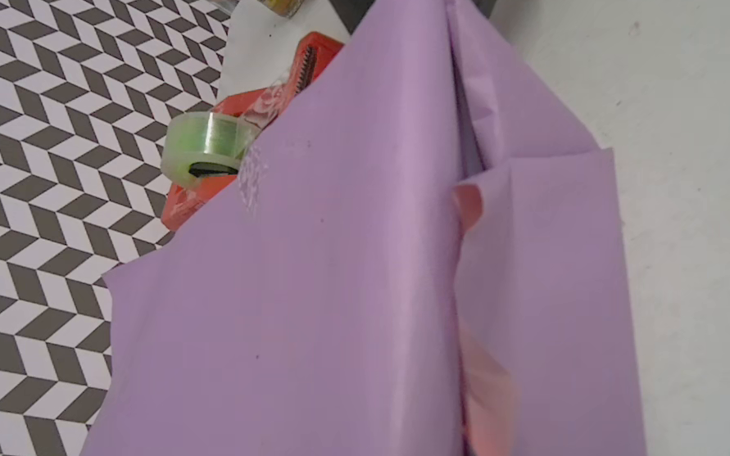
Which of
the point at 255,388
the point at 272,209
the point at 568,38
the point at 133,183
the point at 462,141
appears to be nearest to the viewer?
the point at 462,141

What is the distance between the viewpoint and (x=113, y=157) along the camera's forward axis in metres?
0.546

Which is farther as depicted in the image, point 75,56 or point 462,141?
point 75,56

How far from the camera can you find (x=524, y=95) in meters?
0.115

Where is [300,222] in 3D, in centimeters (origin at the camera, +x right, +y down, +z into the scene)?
(-1.6, -0.1, 13.7)

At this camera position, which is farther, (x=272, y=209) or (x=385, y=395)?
(x=272, y=209)

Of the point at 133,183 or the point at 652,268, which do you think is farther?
the point at 133,183

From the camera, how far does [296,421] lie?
0.109m

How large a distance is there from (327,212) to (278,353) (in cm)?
3.2

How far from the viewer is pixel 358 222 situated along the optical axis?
0.110 meters

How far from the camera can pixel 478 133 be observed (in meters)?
0.111

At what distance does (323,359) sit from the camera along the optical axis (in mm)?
107

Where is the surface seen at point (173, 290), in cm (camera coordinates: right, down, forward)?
(-7.3, 2.2, 20.9)

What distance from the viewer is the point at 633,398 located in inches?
4.78

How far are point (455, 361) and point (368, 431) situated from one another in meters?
0.018

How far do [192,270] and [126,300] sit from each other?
6.8cm

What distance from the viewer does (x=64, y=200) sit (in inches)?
19.44

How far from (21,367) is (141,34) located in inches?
15.08

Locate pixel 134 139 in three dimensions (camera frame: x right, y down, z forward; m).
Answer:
(-0.243, -0.087, 0.571)

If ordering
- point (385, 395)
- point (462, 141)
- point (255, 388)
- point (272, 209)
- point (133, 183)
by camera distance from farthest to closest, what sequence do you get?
point (133, 183) → point (272, 209) → point (255, 388) → point (462, 141) → point (385, 395)

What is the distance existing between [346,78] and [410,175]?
0.044 metres

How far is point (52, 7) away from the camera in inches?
22.48
